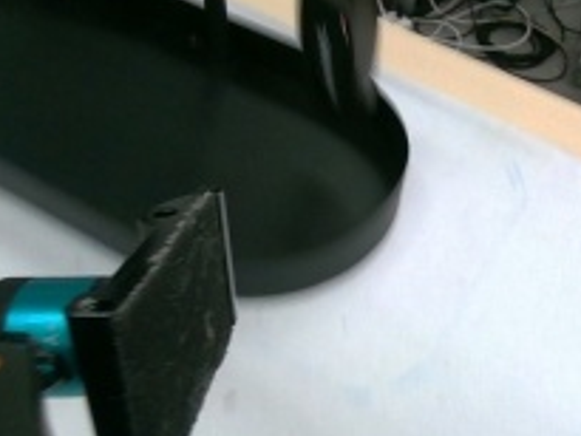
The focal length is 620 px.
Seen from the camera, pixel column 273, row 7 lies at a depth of 47.1 cm.
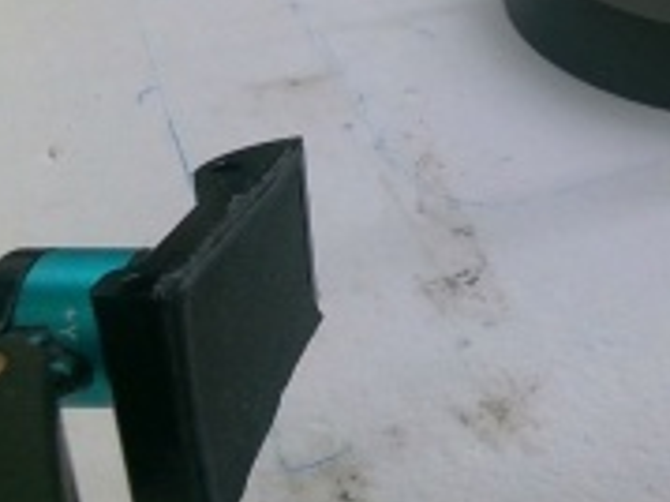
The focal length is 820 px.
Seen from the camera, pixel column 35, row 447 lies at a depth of 6.4 cm.
